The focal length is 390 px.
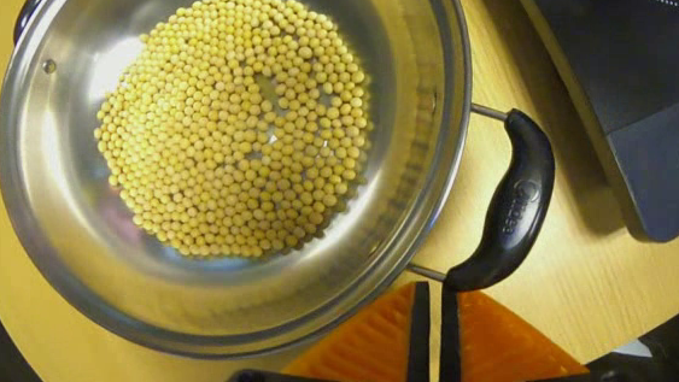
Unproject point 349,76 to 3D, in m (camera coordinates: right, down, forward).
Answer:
(0.004, -0.073, 0.210)

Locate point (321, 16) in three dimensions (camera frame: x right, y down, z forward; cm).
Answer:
(-1.5, -11.8, 21.2)

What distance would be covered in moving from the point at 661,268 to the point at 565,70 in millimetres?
165

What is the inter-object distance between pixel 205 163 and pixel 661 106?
25.6 centimetres

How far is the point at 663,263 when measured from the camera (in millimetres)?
183

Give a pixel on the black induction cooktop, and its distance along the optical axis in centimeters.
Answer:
(654, 18), 13.8 centimeters

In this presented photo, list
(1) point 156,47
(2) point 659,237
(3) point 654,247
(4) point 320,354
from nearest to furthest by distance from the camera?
(4) point 320,354 → (2) point 659,237 → (3) point 654,247 → (1) point 156,47

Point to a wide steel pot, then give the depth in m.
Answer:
(230, 115), 0.222 m

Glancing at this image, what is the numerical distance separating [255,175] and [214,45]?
0.324ft

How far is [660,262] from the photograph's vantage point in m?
0.183

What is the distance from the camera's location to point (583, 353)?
191 millimetres

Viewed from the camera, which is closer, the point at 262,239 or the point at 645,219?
the point at 645,219

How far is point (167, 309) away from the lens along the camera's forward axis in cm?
18.8

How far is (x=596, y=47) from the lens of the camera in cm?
14.7

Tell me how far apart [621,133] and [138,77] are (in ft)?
0.956

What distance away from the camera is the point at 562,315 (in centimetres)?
19.5

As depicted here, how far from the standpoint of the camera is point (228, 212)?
21.9 cm

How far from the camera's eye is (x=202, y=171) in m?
0.224

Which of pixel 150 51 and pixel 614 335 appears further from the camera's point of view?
pixel 150 51
